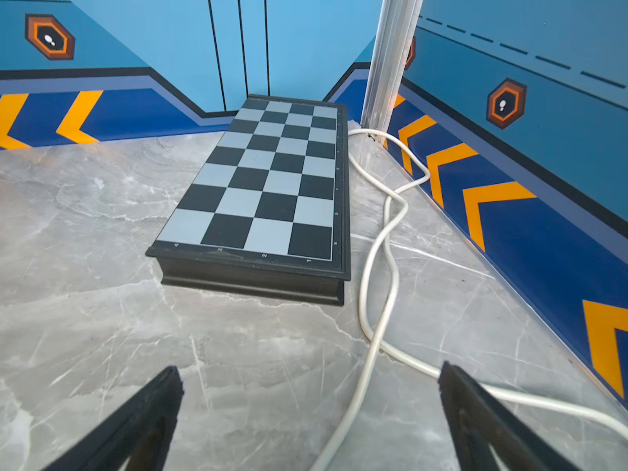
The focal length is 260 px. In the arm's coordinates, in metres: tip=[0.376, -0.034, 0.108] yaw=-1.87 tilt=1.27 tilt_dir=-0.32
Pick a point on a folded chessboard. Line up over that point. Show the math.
Folded chessboard: at (269, 184)
Going straight down, the gripper lands at: (303, 439)
Error right in the image ≈ -0.042 m
Error up in the image ≈ 0.191 m
Image right, in the arm's axes = (cos(yaw), sin(yaw)) = (cos(-1.87), sin(-1.87)) = (-0.295, -0.956)
Image up, in the arm's axes = (-sin(yaw), cos(yaw)) = (0.956, -0.295)
Move = error right * image right + error up * image up = -0.042 * (-0.295, -0.956) + 0.191 * (0.956, -0.295) = (0.195, -0.016) m
New position = tip + move = (0.376, -0.034) + (0.195, -0.016) = (0.571, -0.050) m
Distance to move = sqrt(0.195^2 + (-0.016)^2) = 0.196 m
Already lined up (within 0.02 m)? 0.196 >= 0.02, so no
